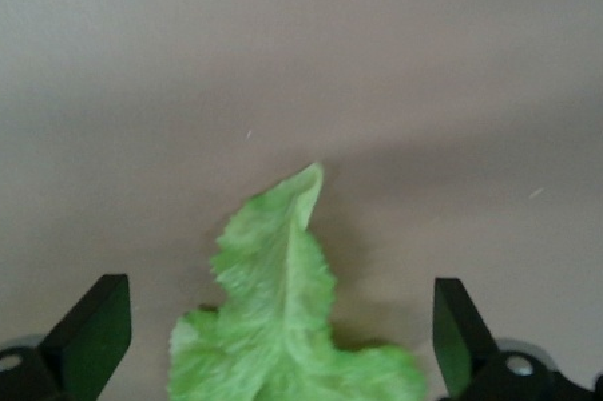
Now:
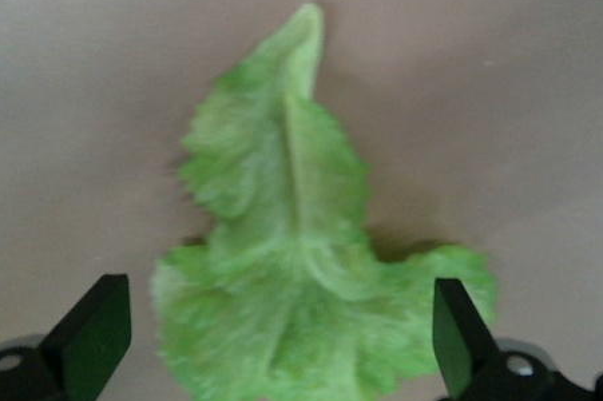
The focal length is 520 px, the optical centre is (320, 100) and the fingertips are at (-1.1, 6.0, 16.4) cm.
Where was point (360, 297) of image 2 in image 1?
[319, 373]
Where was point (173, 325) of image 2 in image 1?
[181, 368]
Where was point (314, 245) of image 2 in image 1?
[293, 328]
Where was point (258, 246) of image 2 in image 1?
[253, 321]
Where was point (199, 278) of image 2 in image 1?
[207, 337]
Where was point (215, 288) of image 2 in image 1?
[217, 346]
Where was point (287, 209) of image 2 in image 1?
[277, 299]
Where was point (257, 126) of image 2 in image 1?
[267, 237]
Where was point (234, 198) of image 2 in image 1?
[243, 283]
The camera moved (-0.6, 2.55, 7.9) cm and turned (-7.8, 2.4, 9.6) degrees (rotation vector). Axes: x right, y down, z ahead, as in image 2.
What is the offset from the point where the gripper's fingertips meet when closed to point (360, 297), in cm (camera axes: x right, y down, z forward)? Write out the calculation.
In image 1: (319, 373)
Lens distortion: small
Without the rotation = (319, 373) rotated by (7.8, -2.4, -9.6) degrees = (335, 287)
Parallax in x = 335 − 360 = -25 px
Pixels from centre = 335 − 320 = 15 px
Depth = (focal length × move right − pixels from centre × move ahead) / parallax = (520 × (-0.6) − 15 × 7.9) / (-25) = (-312 − 118.5) / (-25) = -430.5 / (-25) = 17.2 cm
Right of the camera = (x − centre x) × depth / focal length = (360 − 320) × 17.2 / 520 = 1.3 cm
Down from the camera = (y − centre y) × depth / focal length = (297 − 100) × 17.2 / 520 = 6.5 cm
From the fingertips = (right, down, depth) − fingertips = (1.3, 6.5, 17.2) − (-1.1, 6.0, 16.4) = (2.4, 0.5, 0.8) cm
Is that point where the fingertips would close? maybe
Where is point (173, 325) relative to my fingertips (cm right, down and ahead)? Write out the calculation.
In image 1: (181, 368)
Lens distortion: small
Without the rotation = (181, 368) rotated by (7.8, -2.4, -9.6) degrees = (205, 306)
Parallax in x = 205 − 173 = 32 px
Pixels from centre = 205 − 320 = -115 px
Depth = (focal length × move right − pixels from centre × move ahead) / parallax = (520 × (-0.6) − (-115) × 7.9) / 32 = (-312 − (-908.5)) / 32 = 596.5 / 32 = 18.6 cm
Right of the camera = (x − centre x) × depth / focal length = (173 − 320) × 18.6 / 520 = -5.3 cm
Down from the camera = (y − centre y) × depth / focal length = (325 − 100) × 18.6 / 520 = 8.0 cm
From the fingertips = (right, down, depth) − fingertips = (-5.3, 8.0, 18.6) − (-1.1, 6.0, 16.4) = (-4.2, 2.0, 2.2) cm
Is that point where the fingertips would close? no
